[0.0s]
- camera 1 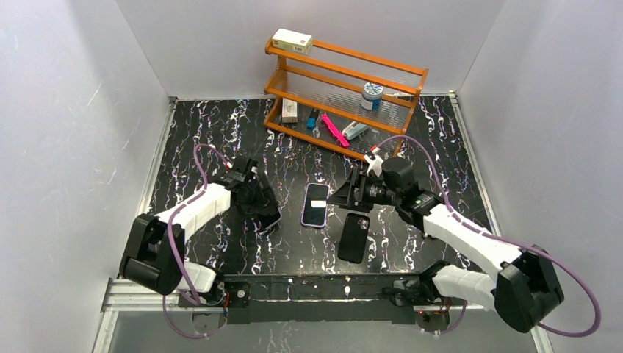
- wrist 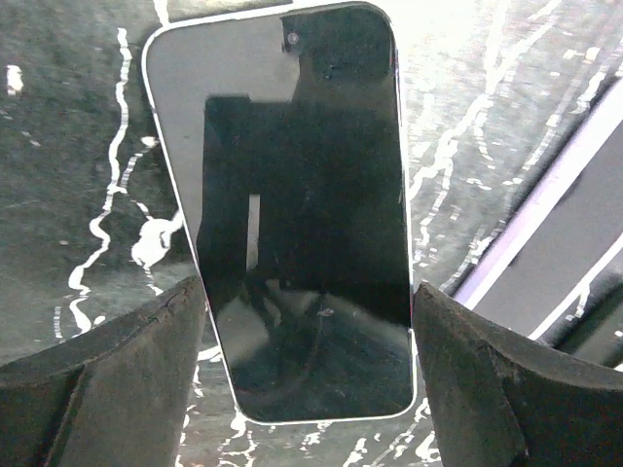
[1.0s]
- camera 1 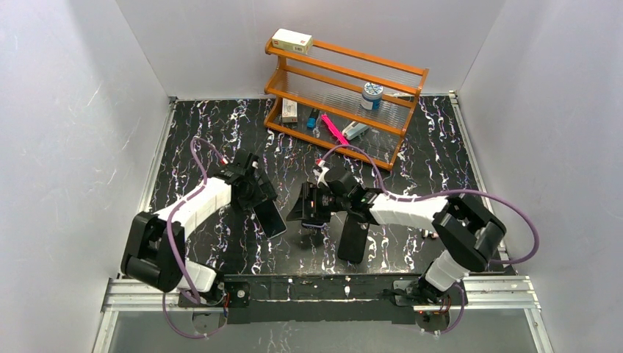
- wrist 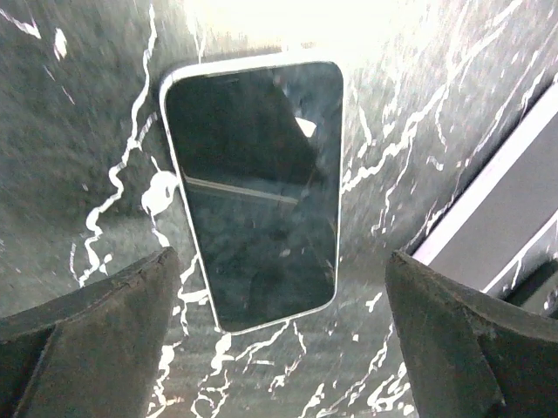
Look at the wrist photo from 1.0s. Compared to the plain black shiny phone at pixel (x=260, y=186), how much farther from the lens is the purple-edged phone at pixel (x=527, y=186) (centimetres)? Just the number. 4.2
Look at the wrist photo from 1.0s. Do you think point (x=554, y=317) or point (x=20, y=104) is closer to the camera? point (x=20, y=104)
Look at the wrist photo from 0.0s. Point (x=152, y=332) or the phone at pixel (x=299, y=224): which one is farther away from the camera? phone at pixel (x=299, y=224)
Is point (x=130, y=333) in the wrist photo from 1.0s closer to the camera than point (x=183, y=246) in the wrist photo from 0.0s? Yes
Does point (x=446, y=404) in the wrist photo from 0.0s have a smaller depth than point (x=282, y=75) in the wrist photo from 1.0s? Yes
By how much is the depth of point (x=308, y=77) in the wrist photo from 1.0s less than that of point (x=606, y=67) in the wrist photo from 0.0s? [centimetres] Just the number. 2.4
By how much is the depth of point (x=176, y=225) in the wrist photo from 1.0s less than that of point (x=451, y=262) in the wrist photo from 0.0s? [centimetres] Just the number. 4.0
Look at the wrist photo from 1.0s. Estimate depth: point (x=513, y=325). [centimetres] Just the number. 7.3
